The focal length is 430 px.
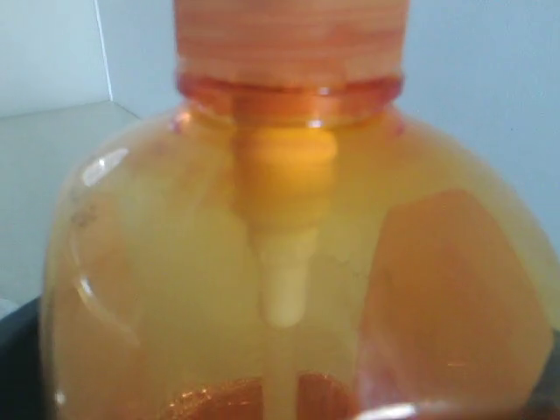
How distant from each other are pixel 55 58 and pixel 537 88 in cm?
71.2

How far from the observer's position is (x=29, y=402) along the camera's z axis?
0.07m

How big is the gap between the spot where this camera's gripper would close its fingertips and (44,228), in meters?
0.36

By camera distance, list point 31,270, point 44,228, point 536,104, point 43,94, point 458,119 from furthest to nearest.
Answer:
point 43,94, point 44,228, point 31,270, point 458,119, point 536,104

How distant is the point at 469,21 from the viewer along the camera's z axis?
243 mm

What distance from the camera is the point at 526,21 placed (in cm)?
22.1

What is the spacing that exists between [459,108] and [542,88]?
0.05 metres

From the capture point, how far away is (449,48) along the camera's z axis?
0.841ft

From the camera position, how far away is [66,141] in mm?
606

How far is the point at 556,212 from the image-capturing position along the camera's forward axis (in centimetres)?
23.5

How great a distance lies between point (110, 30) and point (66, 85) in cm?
13.0

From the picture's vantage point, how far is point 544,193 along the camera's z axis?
237 mm

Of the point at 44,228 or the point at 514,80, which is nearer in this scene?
the point at 514,80

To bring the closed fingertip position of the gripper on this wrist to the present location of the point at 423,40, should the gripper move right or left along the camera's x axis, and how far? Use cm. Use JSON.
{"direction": "right", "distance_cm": 9.0}

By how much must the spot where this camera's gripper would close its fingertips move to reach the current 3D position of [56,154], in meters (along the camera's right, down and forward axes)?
(-0.288, -0.080, 0.444)

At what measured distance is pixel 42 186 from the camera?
1.587ft

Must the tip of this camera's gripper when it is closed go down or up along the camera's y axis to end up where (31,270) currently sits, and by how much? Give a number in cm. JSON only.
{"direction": "down", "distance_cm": 3.2}

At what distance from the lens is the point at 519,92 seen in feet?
0.77

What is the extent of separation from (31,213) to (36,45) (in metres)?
0.38

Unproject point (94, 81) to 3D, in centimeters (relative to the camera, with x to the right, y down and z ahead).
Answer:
(-32.2, -19.2, 76.1)

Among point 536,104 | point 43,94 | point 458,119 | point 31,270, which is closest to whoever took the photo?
point 536,104

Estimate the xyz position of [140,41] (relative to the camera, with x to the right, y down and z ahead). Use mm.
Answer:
(-193, -209, 607)

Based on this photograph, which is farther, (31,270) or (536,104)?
(31,270)

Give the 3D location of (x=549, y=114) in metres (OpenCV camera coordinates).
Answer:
(0.139, -0.040, 0.225)

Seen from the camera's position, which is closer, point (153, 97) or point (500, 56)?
point (500, 56)

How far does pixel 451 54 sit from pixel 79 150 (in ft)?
1.61
